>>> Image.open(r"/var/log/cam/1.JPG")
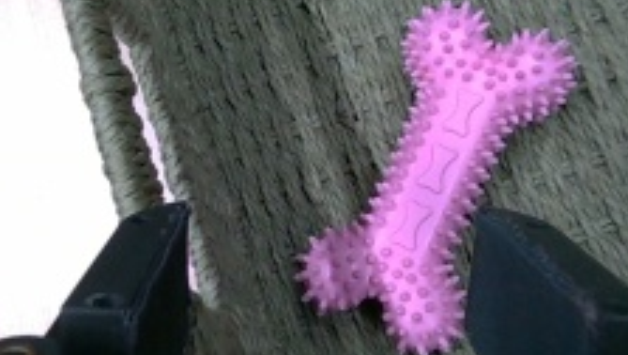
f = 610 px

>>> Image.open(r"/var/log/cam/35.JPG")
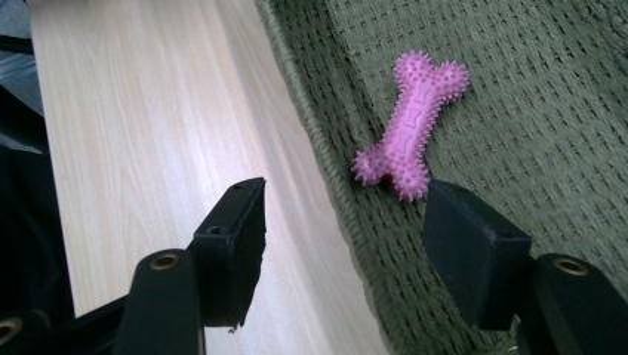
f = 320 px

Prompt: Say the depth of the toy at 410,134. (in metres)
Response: 0.239 m.

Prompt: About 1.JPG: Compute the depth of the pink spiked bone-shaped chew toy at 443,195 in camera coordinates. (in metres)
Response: 0.203 m.

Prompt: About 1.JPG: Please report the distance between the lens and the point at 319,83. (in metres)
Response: 0.242 m.

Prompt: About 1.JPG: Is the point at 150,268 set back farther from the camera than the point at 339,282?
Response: No.

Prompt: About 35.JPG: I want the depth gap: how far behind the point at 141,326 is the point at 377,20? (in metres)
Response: 0.247 m.

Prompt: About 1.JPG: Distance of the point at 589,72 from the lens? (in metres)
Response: 0.235 m.

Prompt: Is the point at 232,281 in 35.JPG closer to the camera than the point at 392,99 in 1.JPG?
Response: Yes.

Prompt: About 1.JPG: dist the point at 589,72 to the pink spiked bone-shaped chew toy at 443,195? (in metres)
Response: 0.081 m.

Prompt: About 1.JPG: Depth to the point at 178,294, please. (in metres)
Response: 0.088 m.

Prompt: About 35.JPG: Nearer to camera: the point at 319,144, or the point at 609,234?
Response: The point at 319,144.

